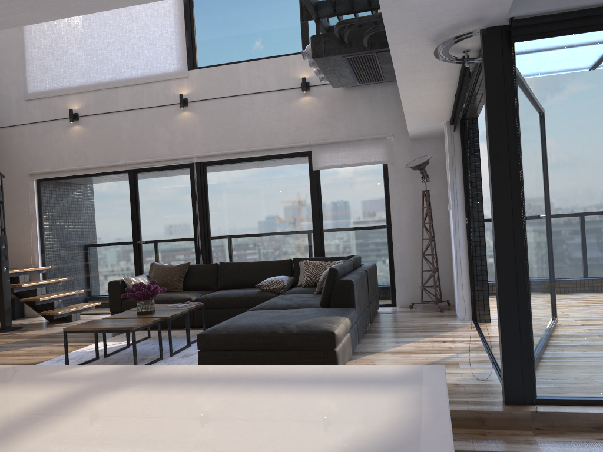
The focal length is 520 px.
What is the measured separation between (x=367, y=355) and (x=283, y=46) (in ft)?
14.6

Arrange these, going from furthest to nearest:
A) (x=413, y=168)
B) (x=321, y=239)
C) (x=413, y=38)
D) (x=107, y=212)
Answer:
(x=107, y=212) → (x=321, y=239) → (x=413, y=168) → (x=413, y=38)

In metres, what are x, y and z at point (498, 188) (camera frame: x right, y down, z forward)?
(1.07, -0.25, 2.82)

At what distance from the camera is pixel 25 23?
2796 millimetres

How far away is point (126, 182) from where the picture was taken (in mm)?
7436

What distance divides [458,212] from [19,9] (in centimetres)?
418

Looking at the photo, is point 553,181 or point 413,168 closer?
point 553,181

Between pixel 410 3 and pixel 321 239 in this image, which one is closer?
pixel 410 3

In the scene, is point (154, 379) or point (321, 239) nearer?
point (154, 379)

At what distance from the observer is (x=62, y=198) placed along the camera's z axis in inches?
303

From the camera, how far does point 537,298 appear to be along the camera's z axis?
2827 millimetres

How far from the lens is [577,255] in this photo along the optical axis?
2.77 meters

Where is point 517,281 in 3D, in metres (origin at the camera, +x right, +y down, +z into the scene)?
(1.17, 0.25, 2.82)

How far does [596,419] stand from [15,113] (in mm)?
8192

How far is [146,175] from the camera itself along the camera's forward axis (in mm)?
7377

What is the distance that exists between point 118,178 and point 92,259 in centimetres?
126

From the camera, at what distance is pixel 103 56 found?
7396mm

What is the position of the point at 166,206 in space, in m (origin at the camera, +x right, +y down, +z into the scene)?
(-1.89, -0.39, 7.31)

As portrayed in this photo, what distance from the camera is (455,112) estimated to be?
475cm

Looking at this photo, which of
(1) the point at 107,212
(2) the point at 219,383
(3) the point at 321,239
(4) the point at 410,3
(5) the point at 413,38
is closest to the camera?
(2) the point at 219,383

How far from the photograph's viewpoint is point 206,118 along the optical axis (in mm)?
7056

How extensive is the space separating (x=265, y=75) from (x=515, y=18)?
178 inches

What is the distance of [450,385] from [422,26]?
2.11 metres
